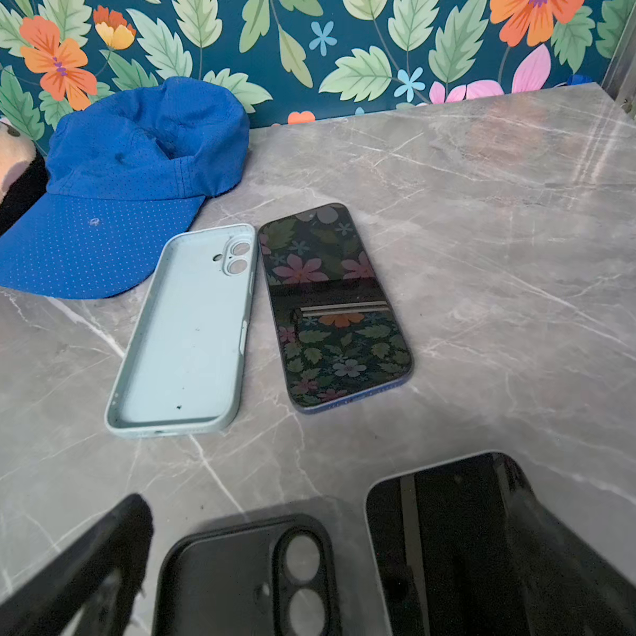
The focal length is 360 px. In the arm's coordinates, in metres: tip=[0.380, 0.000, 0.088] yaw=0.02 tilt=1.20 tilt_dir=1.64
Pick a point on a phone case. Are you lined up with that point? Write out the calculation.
Phone case: at (175, 394)
Going straight down, the gripper lands at: (346, 558)
Offset right in the image: about -0.094 m
Offset up in the image: about 0.078 m
Image right, in the arm's axes = (cos(yaw), sin(yaw)) = (cos(0.02), sin(0.02)) = (1.000, 0.020)
Image up, in the arm's axes = (-sin(yaw), cos(yaw)) = (-0.020, 1.000)
Move = offset right * image right + offset up * image up = -0.094 * (1.000, 0.020) + 0.078 * (-0.020, 1.000) = (-0.096, 0.076) m
Goal = tip + move = (0.380, 0.000) + (-0.096, 0.076) = (0.284, 0.076) m
Length of the move = sqrt((-0.096)^2 + 0.076^2) = 0.122 m
Lined up (within 0.02 m)? 0.122 >= 0.02, so no
